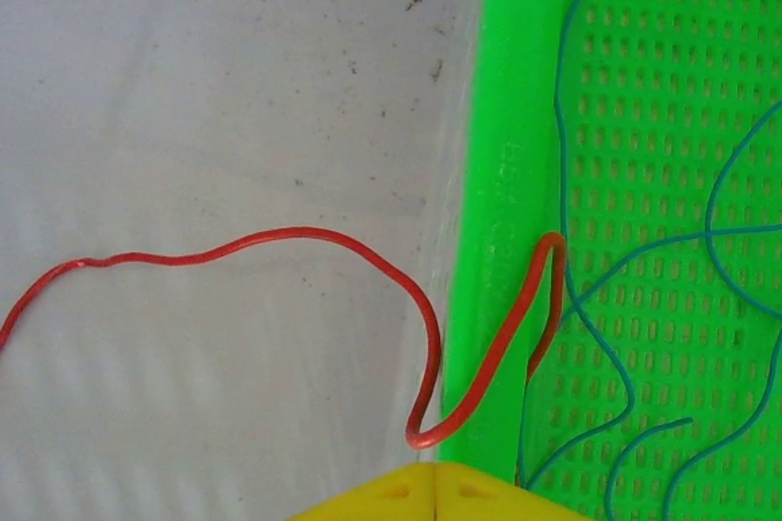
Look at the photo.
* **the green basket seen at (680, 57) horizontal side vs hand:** right
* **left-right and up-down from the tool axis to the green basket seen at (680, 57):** 3.7 inches to the right / 2.5 inches up
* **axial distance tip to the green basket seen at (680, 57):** 5.9 inches
